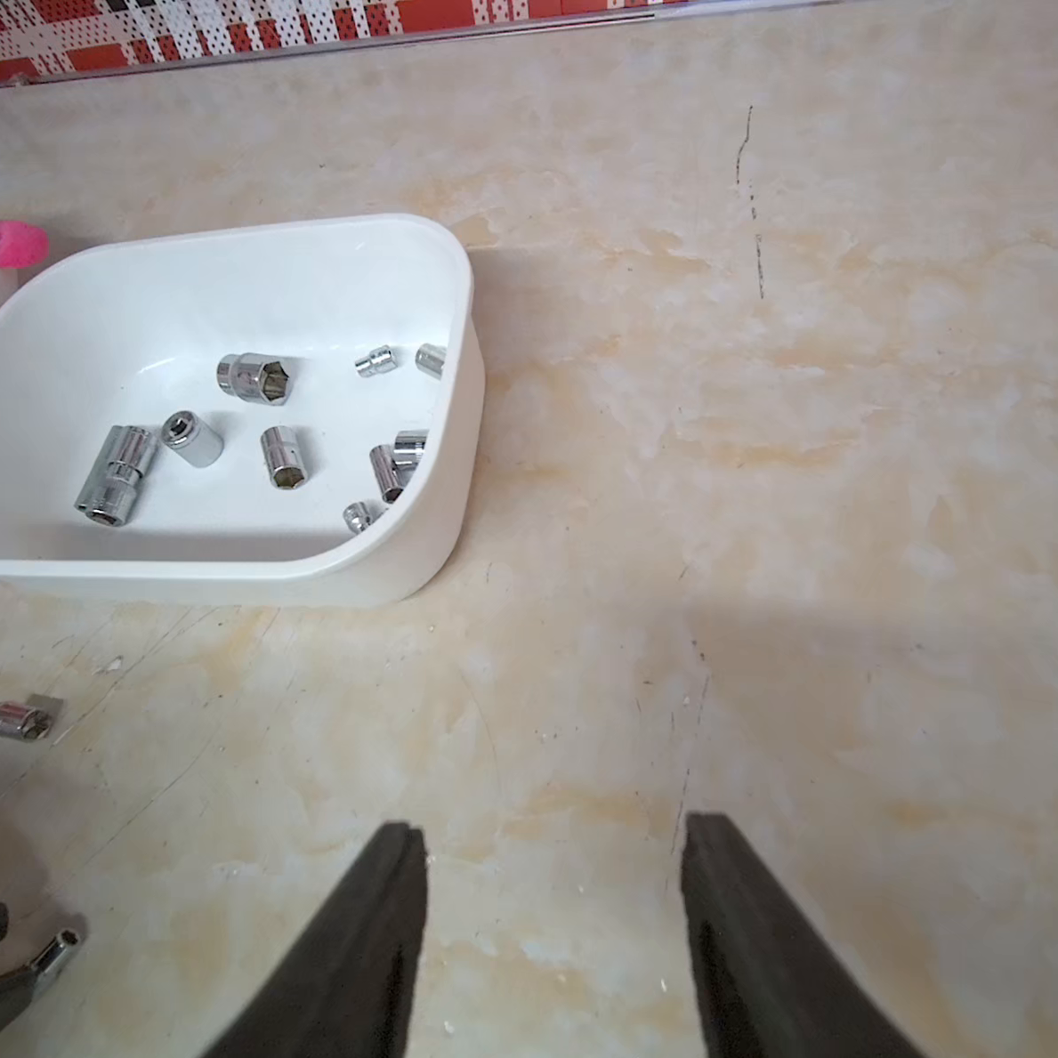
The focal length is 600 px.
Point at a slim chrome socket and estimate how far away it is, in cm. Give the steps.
Position in the image: (282, 454)
Endpoints: (275, 426), (290, 488)
Apparent span = √((290 − 275)² + (488 − 426)²) = 64 px
Real span ≈ 3.0 cm
Depth = focal length × real span ÷ apparent span = 600 × 3.0 ÷ 64 = 28.1 cm
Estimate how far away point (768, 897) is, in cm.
7.8
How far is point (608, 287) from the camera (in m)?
0.321
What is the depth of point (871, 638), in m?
0.223
